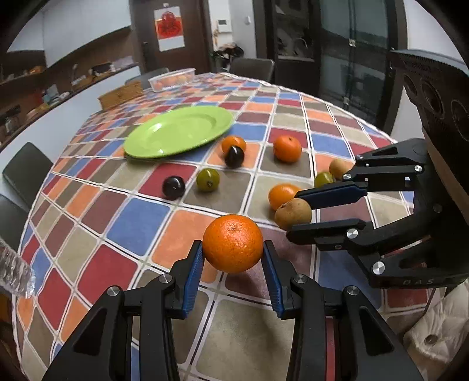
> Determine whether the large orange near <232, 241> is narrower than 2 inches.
yes
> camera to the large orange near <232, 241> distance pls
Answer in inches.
4.1 inches
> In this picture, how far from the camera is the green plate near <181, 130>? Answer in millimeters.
331 millimeters
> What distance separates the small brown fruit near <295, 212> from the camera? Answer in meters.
0.123 meters
